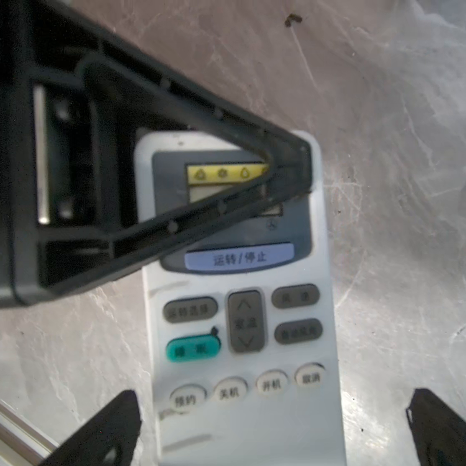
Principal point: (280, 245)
Q: Please provide the x, y, z coordinates, in mm, of the yellow strip in a frame centered at the closed fingertips of the gripper and aligned with the camera (x right, y down, z forward).
A: -16, -71, -5
Q: Estimate the position of the remote control with respect to the gripper's fingertips: three numbers x, y, z in mm, camera axes x right, y down, z forward.
A: -9, -22, -5
